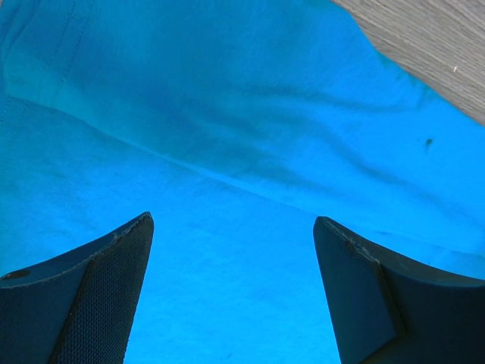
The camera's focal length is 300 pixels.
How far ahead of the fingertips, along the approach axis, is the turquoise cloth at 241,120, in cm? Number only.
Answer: 6.3
